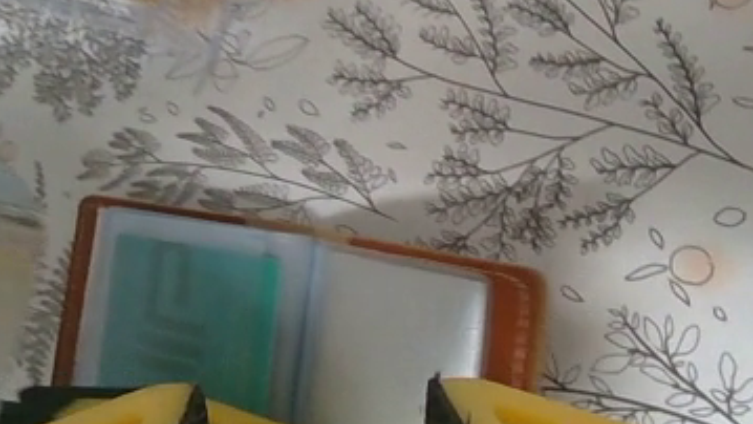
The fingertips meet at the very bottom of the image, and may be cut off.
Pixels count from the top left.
Say whether the teal credit card at [191, 311] is less than 0.26 meters from the pincer tips. (Y/N)
Answer:
Y
